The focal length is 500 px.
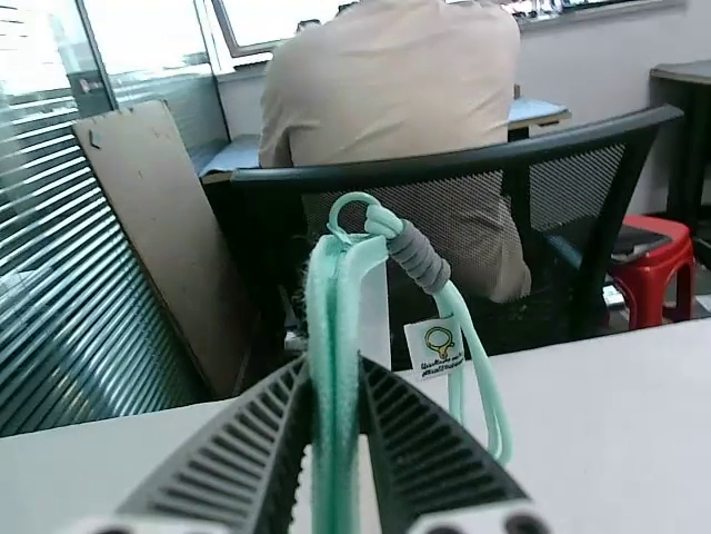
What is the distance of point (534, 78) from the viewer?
212.7 cm

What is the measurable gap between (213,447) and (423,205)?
53.5 cm

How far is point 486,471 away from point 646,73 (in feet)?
8.114

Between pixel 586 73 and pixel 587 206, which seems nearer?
pixel 587 206

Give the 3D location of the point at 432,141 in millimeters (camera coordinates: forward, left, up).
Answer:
(747, -113, 192)

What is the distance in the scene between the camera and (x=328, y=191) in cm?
60.1

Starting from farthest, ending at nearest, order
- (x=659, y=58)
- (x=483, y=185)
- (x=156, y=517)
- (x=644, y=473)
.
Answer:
(x=659, y=58)
(x=483, y=185)
(x=644, y=473)
(x=156, y=517)

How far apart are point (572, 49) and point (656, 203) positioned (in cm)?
75.4

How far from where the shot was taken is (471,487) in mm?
87

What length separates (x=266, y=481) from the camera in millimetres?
89

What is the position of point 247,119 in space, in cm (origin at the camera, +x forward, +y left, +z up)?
(210.3, 45.9, 63.2)

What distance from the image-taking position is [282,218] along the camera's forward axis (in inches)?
25.18

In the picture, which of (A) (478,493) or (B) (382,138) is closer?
(A) (478,493)

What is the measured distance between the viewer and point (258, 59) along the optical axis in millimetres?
2086

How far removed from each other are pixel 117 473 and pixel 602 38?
2.297 meters

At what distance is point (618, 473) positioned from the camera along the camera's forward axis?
0.339 m

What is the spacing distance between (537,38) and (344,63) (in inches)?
66.00

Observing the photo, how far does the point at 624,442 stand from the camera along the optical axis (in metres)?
0.360

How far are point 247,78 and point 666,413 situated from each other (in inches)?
79.62

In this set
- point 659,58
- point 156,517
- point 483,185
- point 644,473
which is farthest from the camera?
point 659,58

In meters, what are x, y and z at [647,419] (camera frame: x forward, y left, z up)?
(0.372, -0.214, -0.110)

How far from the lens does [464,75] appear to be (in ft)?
2.403
